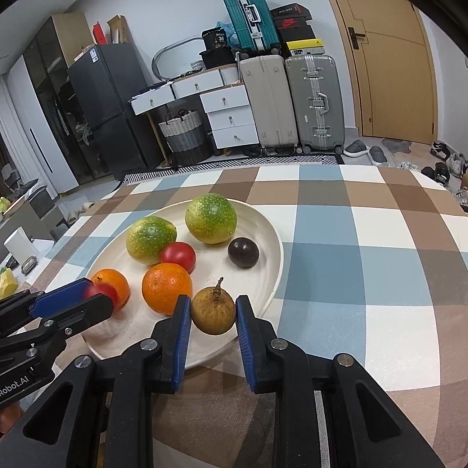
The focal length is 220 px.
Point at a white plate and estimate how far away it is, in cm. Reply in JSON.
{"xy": [133, 324], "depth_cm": 19.1}
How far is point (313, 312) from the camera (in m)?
0.155
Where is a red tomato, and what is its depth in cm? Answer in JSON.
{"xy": [176, 252], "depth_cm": 20.3}
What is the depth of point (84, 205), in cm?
196.1
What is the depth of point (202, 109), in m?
1.676
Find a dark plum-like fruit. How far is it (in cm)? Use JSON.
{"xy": [242, 251], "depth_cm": 19.4}
